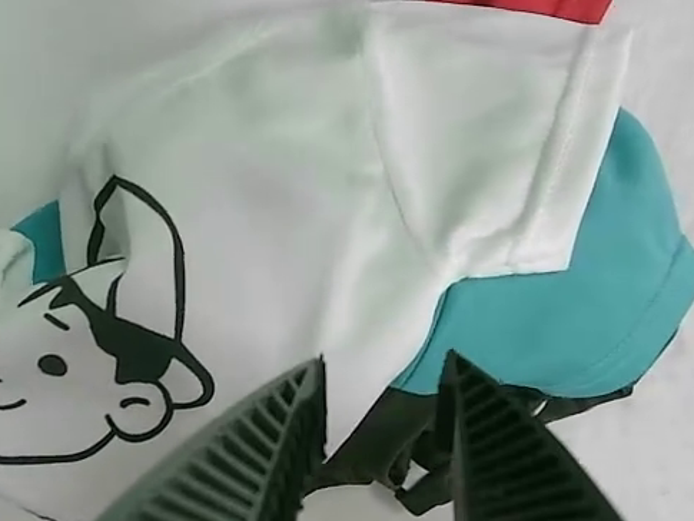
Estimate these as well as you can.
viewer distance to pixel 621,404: 26.5 centimeters
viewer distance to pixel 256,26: 27.5 centimeters
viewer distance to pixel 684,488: 25.9 centimeters
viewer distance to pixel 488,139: 21.6 centimeters
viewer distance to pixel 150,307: 19.7 centimeters
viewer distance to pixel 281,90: 23.5 centimeters
